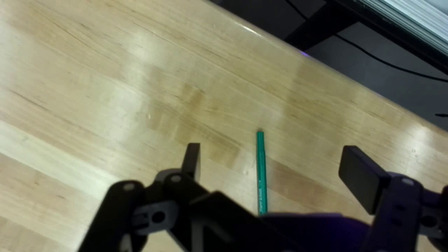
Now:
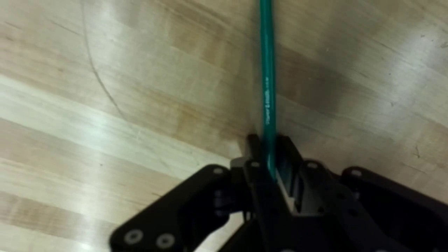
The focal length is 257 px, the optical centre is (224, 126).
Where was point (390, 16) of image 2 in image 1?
[340, 146]
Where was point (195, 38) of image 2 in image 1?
[222, 154]
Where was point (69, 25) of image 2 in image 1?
[150, 144]
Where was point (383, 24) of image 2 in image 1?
[336, 151]
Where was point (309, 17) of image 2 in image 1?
[291, 145]
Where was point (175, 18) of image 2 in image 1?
[211, 143]
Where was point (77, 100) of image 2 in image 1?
hidden
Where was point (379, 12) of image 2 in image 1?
[333, 144]
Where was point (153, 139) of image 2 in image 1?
hidden
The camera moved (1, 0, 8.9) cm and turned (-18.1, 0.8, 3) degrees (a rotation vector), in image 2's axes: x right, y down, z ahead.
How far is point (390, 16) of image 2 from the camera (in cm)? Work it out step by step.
In image 1: (340, 146)
Lens distortion: small
Corrected for the turn = (340, 146) rotated by (18.1, -0.8, -3) degrees = (338, 57)
Shift in x = 338 - 390 = -52 px
Pixels from centre = 338 - 224 = 114 px
Depth = (focal length * move right - pixels from centre * move ahead) / shift = (257 * 1 - 114 * 8.9) / (-52) = (257 - 1014.6) / (-52) = -757.6 / (-52) = 14.6 cm
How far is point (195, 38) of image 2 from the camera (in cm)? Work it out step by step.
In image 1: (222, 154)
Lens distortion: small
Corrected for the turn = (222, 154) rotated by (18.1, -0.8, -3) degrees = (218, 72)
Shift in y = 72 - 38 = 34 px
Pixels from centre = 72 - 126 = -54 px
Depth = (focal length * move down - pixels from centre * move ahead) / shift = (257 * 0 - (-54) * 8.9) / 34 = (0 - (-480.6)) / 34 = 480.6 / 34 = 14.1 cm
